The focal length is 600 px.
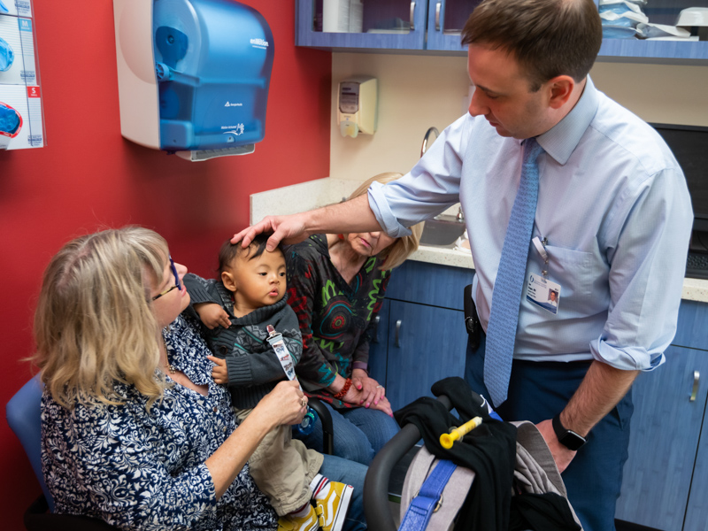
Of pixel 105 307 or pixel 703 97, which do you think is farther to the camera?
pixel 703 97

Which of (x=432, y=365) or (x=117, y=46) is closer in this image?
(x=117, y=46)

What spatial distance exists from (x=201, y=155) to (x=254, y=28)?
0.40 metres

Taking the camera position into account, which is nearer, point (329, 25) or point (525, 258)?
point (525, 258)

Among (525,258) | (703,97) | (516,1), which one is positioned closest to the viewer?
(516,1)

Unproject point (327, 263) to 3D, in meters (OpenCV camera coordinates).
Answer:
(-0.09, -0.01, 2.00)

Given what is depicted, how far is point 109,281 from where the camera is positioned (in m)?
1.18

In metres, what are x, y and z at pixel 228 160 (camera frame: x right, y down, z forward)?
(-0.46, -0.38, 2.20)

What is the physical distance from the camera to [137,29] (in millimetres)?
1591

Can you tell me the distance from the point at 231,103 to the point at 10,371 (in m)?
0.93

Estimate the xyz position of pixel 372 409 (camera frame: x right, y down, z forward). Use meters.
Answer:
(0.06, 0.51, 2.13)

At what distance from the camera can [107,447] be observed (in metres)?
1.11

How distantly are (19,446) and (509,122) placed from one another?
4.65 feet

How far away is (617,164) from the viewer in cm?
121

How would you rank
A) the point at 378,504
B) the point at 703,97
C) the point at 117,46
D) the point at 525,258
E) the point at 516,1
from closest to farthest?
the point at 378,504 → the point at 516,1 → the point at 525,258 → the point at 117,46 → the point at 703,97

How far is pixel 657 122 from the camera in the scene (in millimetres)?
2525

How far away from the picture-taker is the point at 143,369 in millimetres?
1205

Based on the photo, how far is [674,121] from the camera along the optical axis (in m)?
2.52

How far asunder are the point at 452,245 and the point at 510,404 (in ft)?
3.72

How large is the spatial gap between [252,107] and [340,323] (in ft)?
2.51

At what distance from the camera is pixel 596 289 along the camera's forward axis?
131cm

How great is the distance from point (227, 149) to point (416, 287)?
1019 mm

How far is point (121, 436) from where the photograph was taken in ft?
3.72
